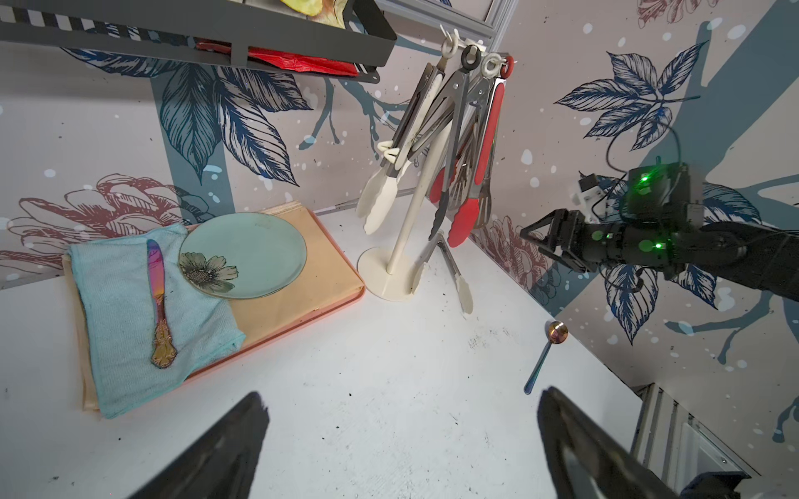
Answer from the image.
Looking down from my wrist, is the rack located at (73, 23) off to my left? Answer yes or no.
yes
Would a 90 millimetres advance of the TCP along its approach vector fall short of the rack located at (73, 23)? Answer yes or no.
yes
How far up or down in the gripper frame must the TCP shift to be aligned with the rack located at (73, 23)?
up 132 millimetres
